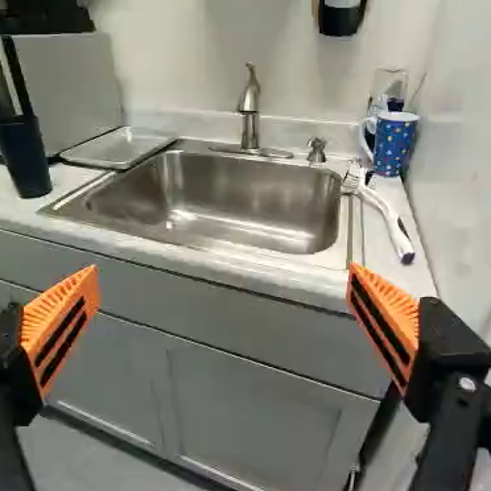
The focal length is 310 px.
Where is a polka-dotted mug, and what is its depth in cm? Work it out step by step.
Pixel: (395, 128)
Opposite edges: (380, 175), (392, 111)
Size in pixels = √((392 - 380)² + (175 - 111)²) = 65 px
True size ≈ 14.7 cm
Distance = focal length · true size / size in pixels = 310 · 14.7 / 65 = 70.1 cm
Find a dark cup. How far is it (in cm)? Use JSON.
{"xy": [16, 135], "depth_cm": 60.7}
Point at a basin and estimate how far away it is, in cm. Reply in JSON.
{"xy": [189, 196], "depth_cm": 97.9}
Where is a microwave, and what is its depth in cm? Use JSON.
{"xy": [57, 79], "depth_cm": 80.5}
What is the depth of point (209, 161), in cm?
92.1
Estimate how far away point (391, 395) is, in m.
0.50
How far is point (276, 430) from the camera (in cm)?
62.6
